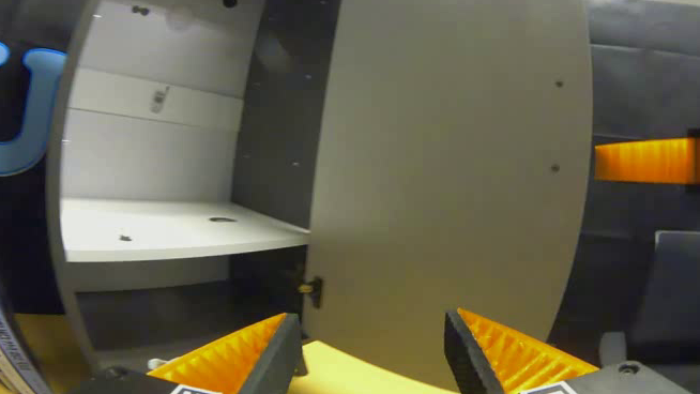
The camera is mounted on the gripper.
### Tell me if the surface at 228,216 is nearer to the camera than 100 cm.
Yes

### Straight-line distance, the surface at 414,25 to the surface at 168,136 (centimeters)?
47.9 cm

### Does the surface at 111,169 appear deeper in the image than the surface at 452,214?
Yes

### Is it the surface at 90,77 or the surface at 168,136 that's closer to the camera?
The surface at 90,77

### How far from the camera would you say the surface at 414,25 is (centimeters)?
38.9 cm

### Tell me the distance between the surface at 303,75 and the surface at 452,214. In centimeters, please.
36.2 cm

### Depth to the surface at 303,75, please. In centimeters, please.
54.2 cm

